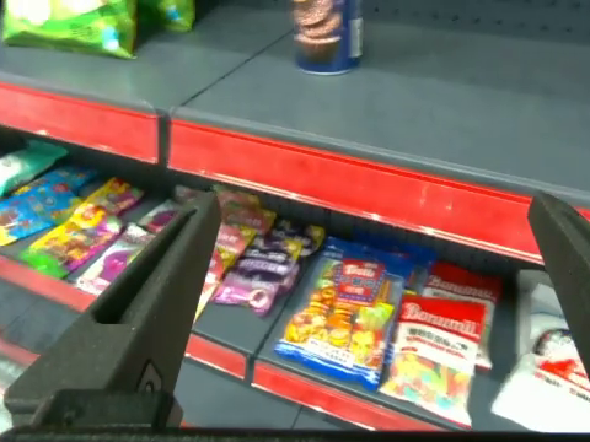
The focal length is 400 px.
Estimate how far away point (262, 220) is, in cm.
82.0
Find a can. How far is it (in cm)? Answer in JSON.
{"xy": [323, 30], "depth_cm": 35.0}
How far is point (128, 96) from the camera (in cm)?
34.2
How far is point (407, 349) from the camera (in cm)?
58.2
